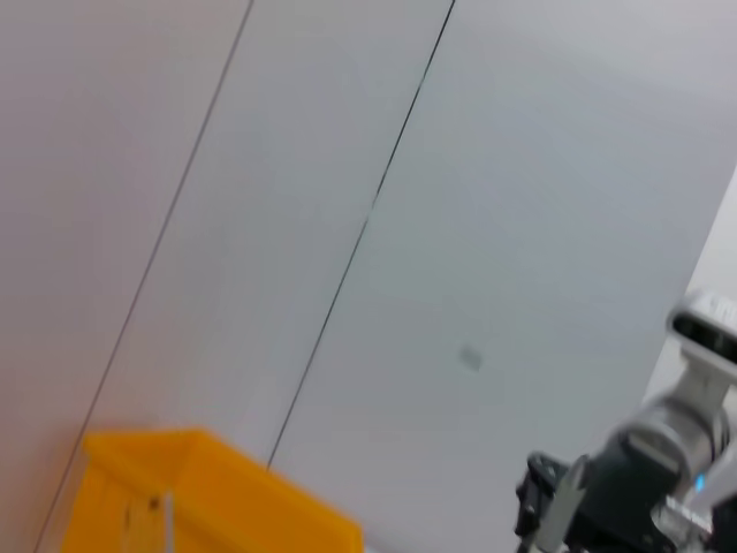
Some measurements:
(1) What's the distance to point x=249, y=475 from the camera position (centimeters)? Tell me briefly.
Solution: From the viewpoint of this photo, point x=249, y=475 is 61.8cm away.
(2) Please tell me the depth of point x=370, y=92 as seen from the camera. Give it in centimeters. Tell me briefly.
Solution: The distance from the camera to point x=370, y=92 is 83.8cm.
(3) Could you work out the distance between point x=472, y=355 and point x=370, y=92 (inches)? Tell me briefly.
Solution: Straight-line distance, point x=472, y=355 to point x=370, y=92: 13.8in.
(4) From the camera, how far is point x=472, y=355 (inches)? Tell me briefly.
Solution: Measured from the camera, point x=472, y=355 is 35.2in away.
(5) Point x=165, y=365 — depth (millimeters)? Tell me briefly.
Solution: Point x=165, y=365 sits 654mm from the camera.
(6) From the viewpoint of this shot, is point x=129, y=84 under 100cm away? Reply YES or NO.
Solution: YES
